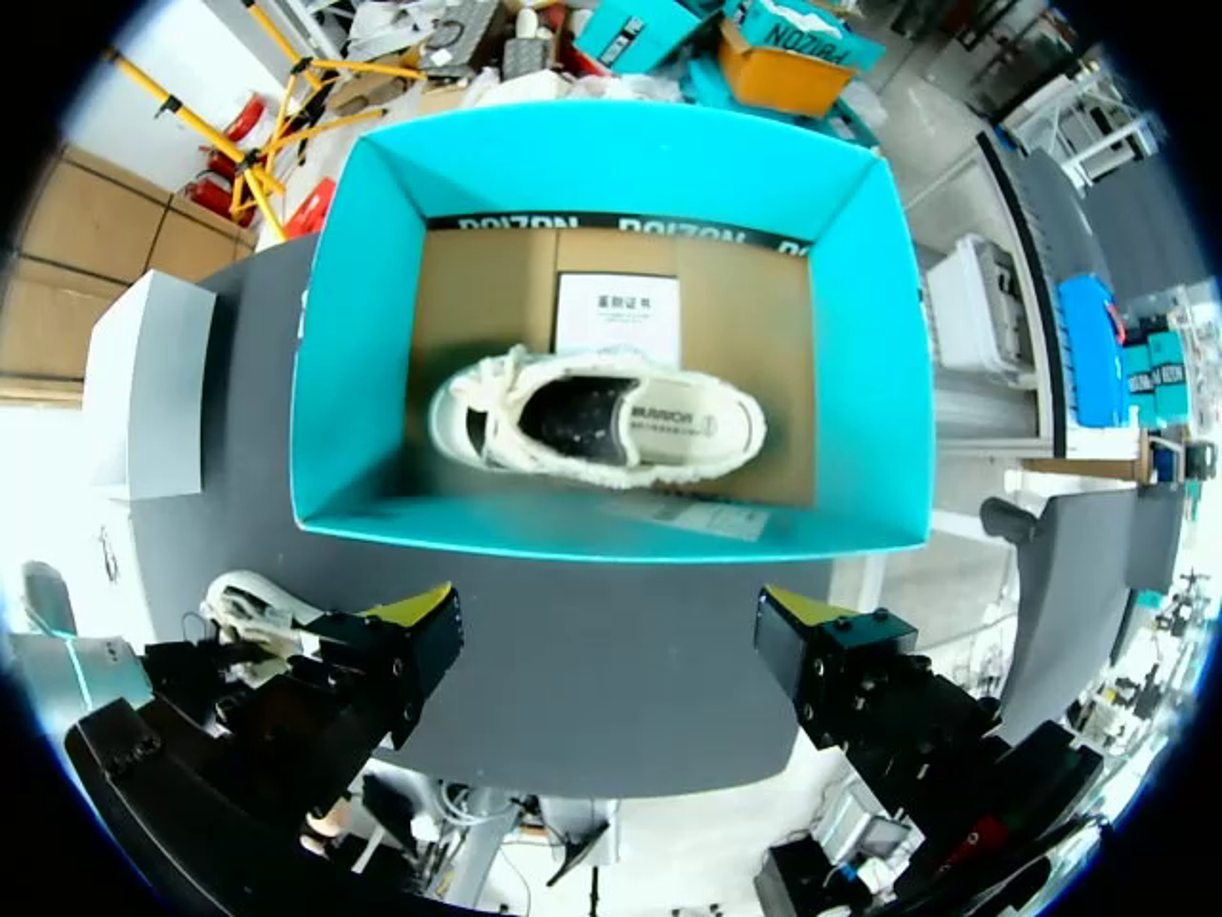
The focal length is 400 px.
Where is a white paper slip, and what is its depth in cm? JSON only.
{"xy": [604, 310], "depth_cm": 34.6}
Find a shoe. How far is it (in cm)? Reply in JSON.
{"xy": [608, 419], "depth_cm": 25.7}
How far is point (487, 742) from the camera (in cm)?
35.2
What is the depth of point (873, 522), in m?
0.252
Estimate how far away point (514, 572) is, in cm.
35.0
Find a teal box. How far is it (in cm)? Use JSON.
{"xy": [426, 170], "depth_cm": 24.9}
